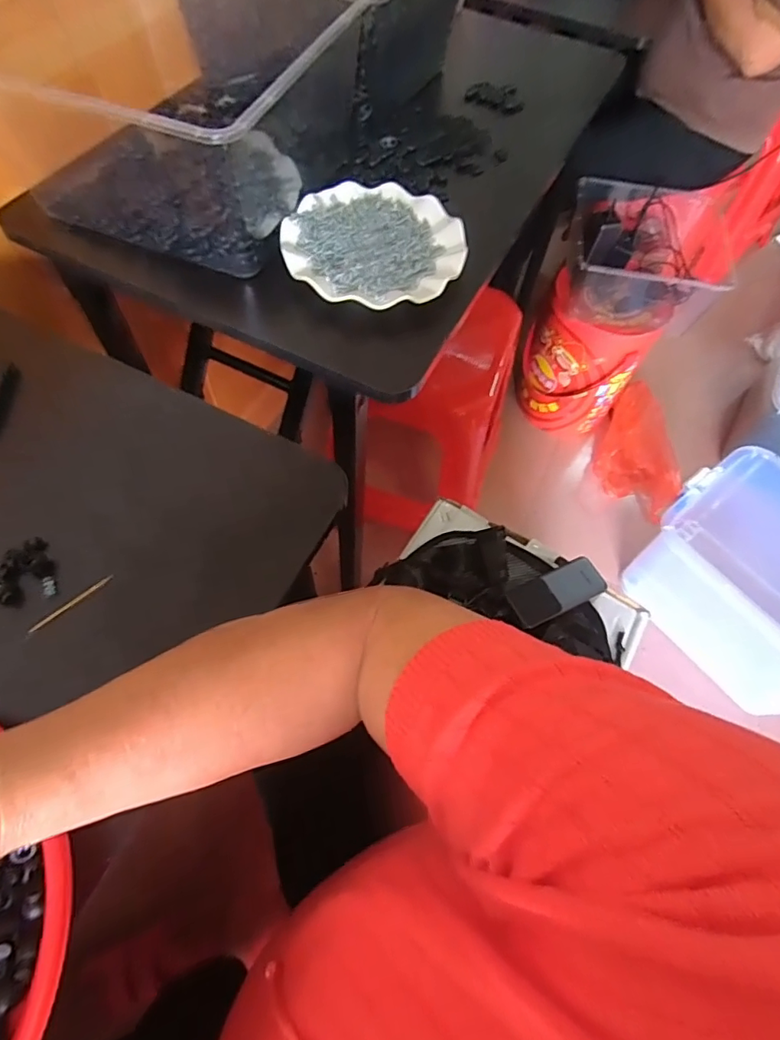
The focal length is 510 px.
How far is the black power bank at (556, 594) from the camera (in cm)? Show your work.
Endpoints: (513, 613), (597, 571)
Actual span: about 11.8 cm
Span in pixels = sqrt((597 - 513)^2 + (613 - 571)^2) = 94 px
Distance from the camera = focal length * actual span / span in pixels = 510 * 11.8 / 94 = 64.0 cm
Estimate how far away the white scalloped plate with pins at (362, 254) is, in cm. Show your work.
Endpoints: (279, 246), (468, 247)
Actual span: about 19.2 cm
Span in pixels = sqrt((468 - 279)^2 + (247 - 246)^2) = 189 px
Distance from the camera = focal length * actual span / span in pixels = 510 * 19.2 / 189 = 51.8 cm
